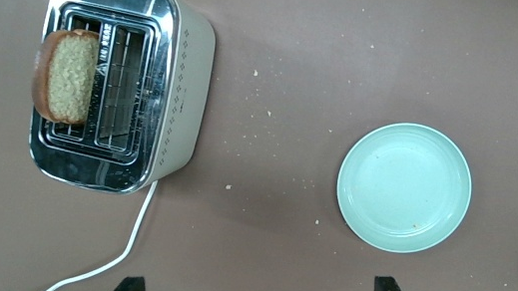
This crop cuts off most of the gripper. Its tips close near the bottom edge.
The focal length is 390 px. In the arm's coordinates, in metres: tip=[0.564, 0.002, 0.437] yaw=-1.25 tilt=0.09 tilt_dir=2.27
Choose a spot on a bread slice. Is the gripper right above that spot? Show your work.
Bread slice: at (68, 54)
Spot straight below the gripper: (303, 143)
Offset right in the picture ≈ -0.241 m
Offset up in the picture ≈ 0.127 m
Picture right, in the arm's axes = (cos(yaw), sin(yaw)) = (cos(-1.25), sin(-1.25)) = (0.315, -0.949)
Picture up, in the arm's axes = (-sin(yaw), cos(yaw)) = (0.949, 0.315)
Move = offset right · picture right + offset up · picture up = -0.241 · (0.315, -0.949) + 0.127 · (0.949, 0.315) = (0.045, 0.269) m
New position = tip + move = (0.564, 0.002) + (0.045, 0.269) = (0.609, 0.271) m
Length of the move = √(0.045² + 0.269²) = 0.273 m
Lined up (within 0.02 m)? 0.273 ≥ 0.02, so no
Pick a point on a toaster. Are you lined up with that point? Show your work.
Toaster: at (137, 137)
Spot straight below the gripper: (303, 143)
Offset right in the picture ≈ -0.179 m
Offset up in the picture ≈ 0.034 m
Picture right, in the arm's axes = (cos(yaw), sin(yaw)) = (cos(-1.25), sin(-1.25)) = (0.315, -0.949)
Picture up, in the arm's axes = (-sin(yaw), cos(yaw)) = (0.949, 0.315)
Move = offset right · picture right + offset up · picture up = -0.179 · (0.315, -0.949) + 0.034 · (0.949, 0.315) = (-0.024, 0.181) m
New position = tip + move = (0.564, 0.002) + (-0.024, 0.181) = (0.540, 0.183) m
Length of the move = √((-0.024)² + 0.181²) = 0.183 m
Lined up (within 0.02 m)? 0.183 ≥ 0.02, so no
